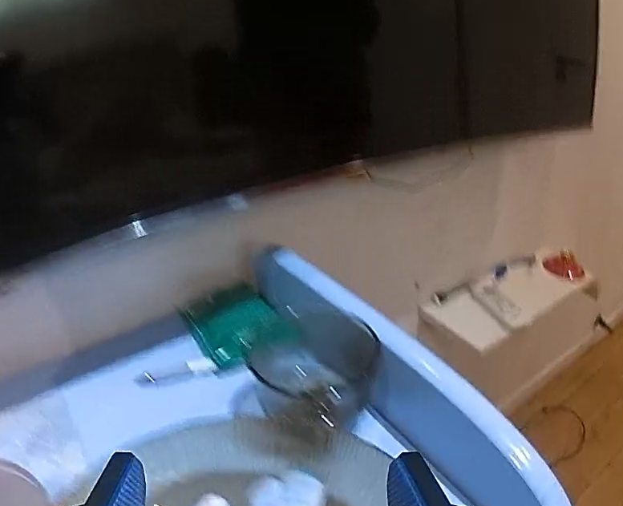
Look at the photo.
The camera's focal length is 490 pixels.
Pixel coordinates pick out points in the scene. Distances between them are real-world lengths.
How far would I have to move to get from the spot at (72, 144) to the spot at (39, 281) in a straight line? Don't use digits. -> nineteen centimetres
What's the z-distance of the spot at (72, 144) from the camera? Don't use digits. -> thirty-three centimetres
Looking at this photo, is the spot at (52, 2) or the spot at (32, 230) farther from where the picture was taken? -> the spot at (32, 230)
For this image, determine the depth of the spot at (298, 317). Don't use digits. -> forty-three centimetres
